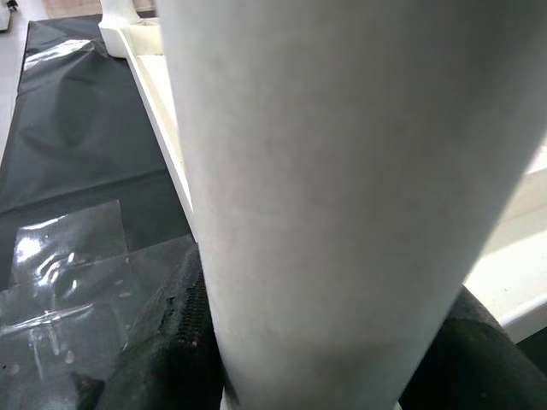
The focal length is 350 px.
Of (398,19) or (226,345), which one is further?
(226,345)

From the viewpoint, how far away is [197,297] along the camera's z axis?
0.07 metres

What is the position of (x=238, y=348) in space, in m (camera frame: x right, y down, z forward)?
(-0.006, 0.025, 0.061)

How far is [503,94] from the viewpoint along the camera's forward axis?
0.04 m

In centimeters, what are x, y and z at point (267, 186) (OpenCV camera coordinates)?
(-0.1, -0.3, 5.3)

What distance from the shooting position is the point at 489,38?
4.1cm

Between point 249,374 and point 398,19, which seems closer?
point 398,19

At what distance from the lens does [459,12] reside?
3.9 centimetres

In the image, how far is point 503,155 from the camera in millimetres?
51

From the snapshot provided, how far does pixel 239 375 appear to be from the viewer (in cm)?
6.3

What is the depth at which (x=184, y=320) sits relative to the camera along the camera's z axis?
0.06 meters

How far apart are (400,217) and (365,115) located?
0.02m

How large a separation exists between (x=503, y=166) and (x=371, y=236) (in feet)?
0.07

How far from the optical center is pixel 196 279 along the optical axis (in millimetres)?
69

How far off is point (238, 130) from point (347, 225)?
0.071ft

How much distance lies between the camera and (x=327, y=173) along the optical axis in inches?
1.96

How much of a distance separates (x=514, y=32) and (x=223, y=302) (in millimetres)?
55

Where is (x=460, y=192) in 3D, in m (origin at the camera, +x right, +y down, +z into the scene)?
(0.028, -0.002, 0.052)
